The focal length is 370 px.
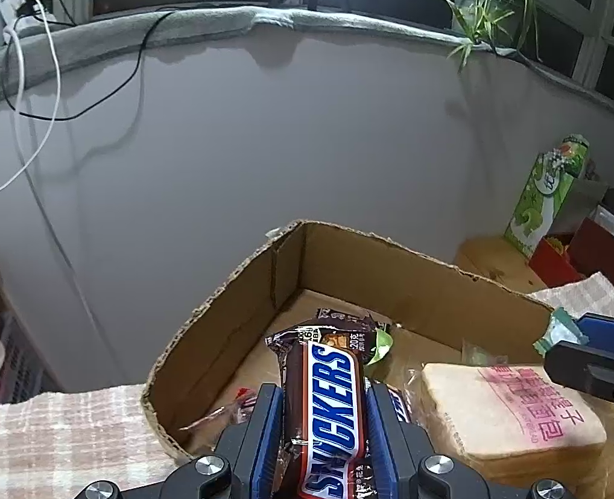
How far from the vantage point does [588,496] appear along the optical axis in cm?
13.7

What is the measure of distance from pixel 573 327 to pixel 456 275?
0.287 ft

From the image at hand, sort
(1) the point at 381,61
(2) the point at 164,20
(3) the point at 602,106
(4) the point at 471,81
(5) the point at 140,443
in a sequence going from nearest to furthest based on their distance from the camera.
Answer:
(5) the point at 140,443, (2) the point at 164,20, (1) the point at 381,61, (4) the point at 471,81, (3) the point at 602,106

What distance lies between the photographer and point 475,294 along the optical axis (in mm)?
218

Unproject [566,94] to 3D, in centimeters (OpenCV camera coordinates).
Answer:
(55.7, -36.7, 62.1)

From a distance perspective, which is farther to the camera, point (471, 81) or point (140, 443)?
point (471, 81)

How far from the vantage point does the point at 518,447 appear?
12.7cm

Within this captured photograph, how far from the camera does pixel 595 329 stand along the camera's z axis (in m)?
0.14

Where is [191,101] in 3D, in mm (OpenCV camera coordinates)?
(-158, -206, 466)

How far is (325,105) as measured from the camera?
1.731ft

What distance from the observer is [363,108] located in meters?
0.55

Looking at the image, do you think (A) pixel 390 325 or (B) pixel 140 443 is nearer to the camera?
(B) pixel 140 443

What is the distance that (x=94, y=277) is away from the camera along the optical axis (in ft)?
1.87

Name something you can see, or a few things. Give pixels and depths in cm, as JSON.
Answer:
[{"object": "cardboard box", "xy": [235, 332], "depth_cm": 20.6}]

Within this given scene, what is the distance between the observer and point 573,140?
0.67 meters

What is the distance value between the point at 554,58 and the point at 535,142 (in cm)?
125.2

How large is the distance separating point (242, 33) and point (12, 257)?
50.5cm

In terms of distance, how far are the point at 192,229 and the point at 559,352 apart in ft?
1.81
